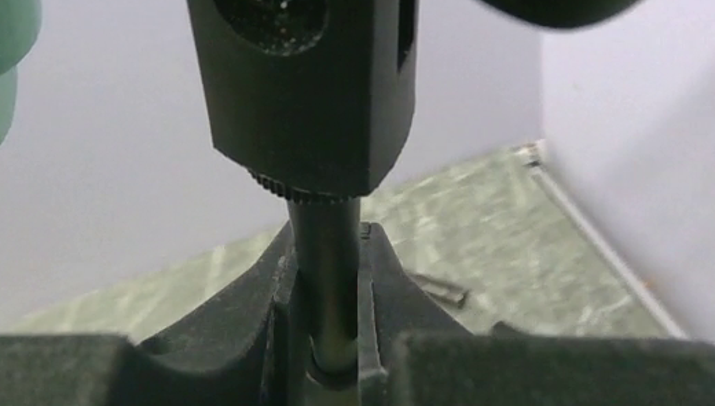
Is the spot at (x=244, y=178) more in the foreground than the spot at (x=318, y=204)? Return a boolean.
false
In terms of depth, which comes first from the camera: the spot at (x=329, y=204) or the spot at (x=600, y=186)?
the spot at (x=329, y=204)
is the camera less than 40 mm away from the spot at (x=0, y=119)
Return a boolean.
false
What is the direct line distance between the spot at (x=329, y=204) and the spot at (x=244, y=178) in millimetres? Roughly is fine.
approx. 500 mm
